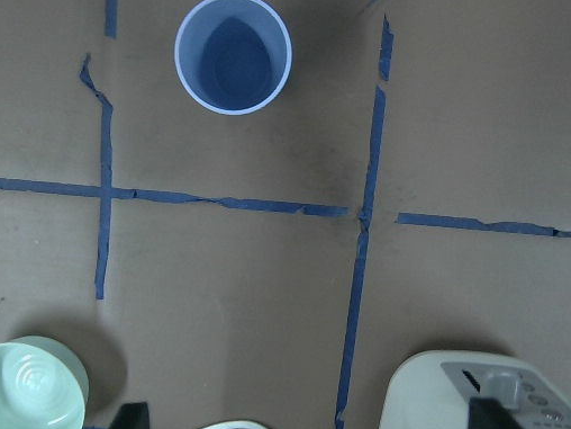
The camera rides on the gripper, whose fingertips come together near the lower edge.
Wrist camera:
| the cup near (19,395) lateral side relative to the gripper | left |
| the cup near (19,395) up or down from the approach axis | down |
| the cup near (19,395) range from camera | 0.502 meters |
